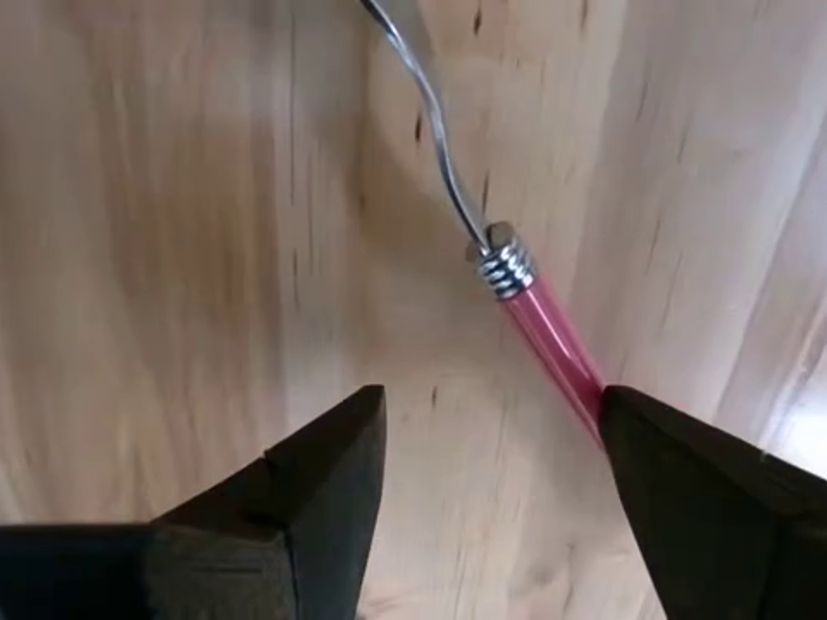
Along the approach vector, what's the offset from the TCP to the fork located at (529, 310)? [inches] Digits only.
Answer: 0.2
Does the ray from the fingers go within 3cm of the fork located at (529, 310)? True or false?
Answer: True
